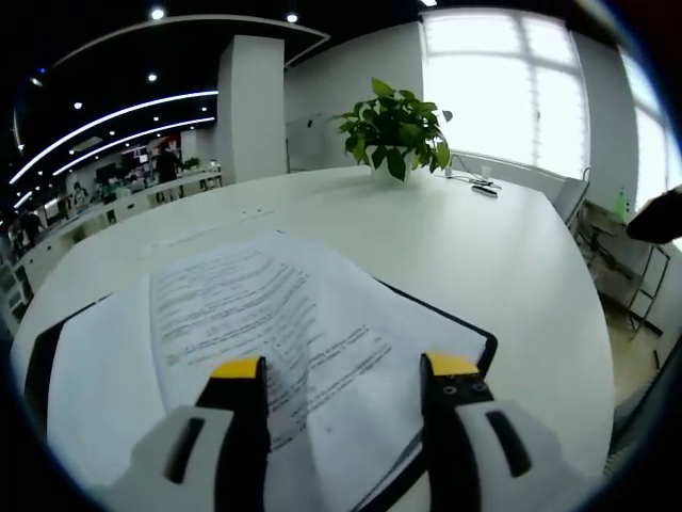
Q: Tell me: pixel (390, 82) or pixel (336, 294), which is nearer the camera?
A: Pixel (336, 294).
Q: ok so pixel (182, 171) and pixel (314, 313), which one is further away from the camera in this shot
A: Pixel (182, 171).
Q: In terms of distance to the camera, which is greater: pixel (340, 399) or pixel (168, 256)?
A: Pixel (168, 256).
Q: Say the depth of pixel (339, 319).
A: Around 14.7 centimeters.
